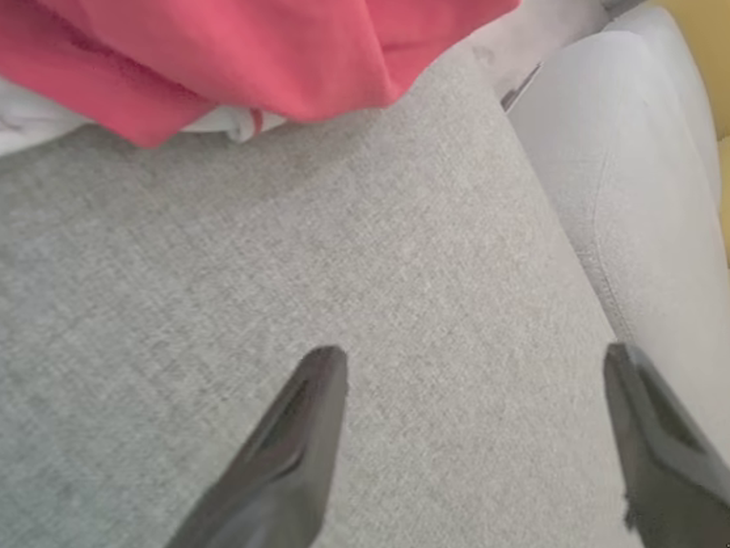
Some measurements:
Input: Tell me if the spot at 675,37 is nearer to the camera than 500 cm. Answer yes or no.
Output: Yes
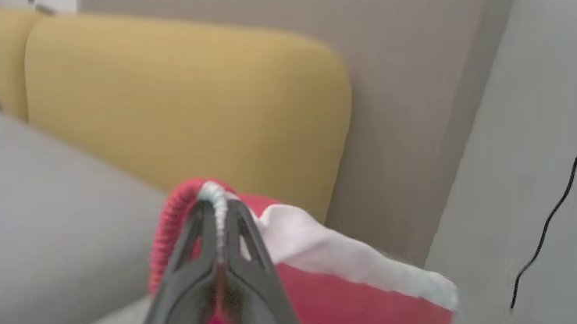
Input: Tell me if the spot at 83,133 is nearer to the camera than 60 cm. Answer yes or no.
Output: No
